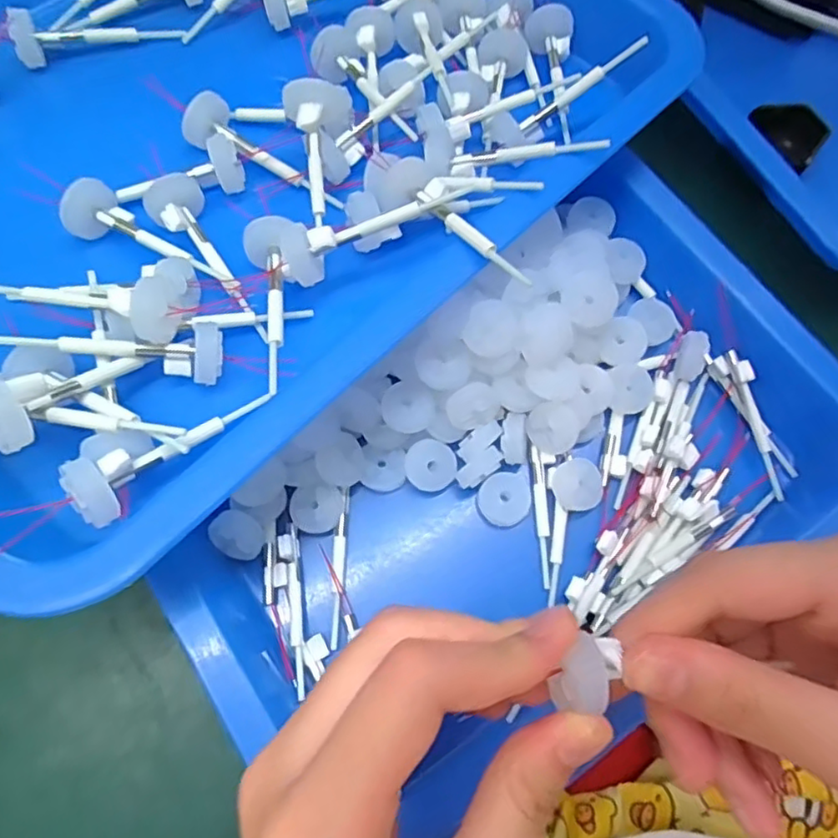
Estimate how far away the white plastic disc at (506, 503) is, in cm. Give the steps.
Endpoints: (504, 471), (504, 528)
Actual span: about 2.3 cm
Span in pixels = 528 - 471 = 57 px
Focal length: about 630 px
Depth = focal length * actual span / span in pixels = 630 * 2.3 / 57 = 25.4 cm
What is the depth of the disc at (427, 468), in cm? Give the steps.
Endpoints: (430, 438), (430, 493)
Actual span: about 2.2 cm
Span in pixels = 493 - 438 = 55 px
Depth = focal length * actual span / span in pixels = 630 * 2.2 / 55 = 25.2 cm
